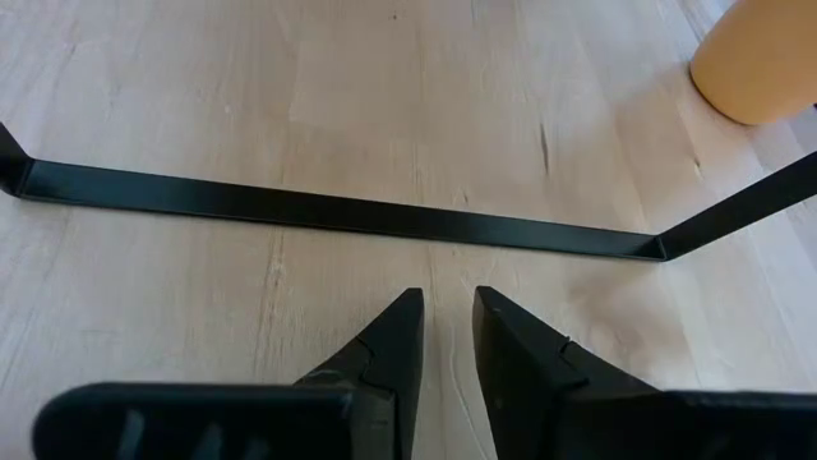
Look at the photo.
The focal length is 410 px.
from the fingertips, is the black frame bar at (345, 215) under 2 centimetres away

nope

